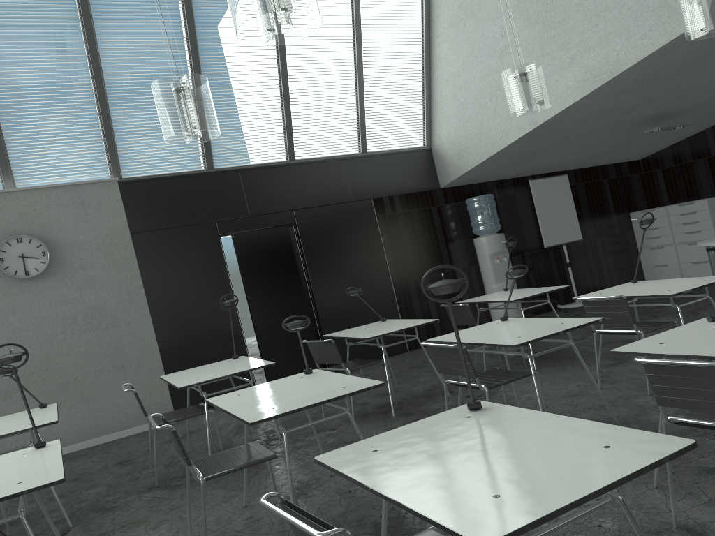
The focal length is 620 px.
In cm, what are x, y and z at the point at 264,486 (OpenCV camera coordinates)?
(-58, 137, 386)

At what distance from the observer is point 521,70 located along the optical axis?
5232 millimetres

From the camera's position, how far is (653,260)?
9.61 metres

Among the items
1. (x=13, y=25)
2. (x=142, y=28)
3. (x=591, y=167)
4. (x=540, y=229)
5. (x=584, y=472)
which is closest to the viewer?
(x=584, y=472)

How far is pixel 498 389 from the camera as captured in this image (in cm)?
508

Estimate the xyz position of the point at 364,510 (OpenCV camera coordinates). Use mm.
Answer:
(38, 1256, 3205)

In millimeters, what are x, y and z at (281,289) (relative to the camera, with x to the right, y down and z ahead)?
(-872, 243, 7059)

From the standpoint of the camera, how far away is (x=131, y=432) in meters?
6.11

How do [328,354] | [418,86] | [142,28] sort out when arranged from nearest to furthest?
[328,354] → [142,28] → [418,86]

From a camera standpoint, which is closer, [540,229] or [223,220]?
[223,220]

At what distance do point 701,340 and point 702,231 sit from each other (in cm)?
714

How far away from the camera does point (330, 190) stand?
753 cm

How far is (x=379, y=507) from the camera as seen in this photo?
3.21 m

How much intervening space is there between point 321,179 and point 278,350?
2130 millimetres

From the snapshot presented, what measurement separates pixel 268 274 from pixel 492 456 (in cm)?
542

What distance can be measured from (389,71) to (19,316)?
5004 millimetres

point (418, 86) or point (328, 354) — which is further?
point (418, 86)

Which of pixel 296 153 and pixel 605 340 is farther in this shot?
pixel 296 153

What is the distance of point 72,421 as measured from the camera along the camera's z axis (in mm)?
5885

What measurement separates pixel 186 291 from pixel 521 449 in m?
5.43

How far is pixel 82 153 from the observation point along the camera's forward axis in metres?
6.26

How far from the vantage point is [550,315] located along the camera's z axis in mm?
8532

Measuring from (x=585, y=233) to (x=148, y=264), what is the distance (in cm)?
636
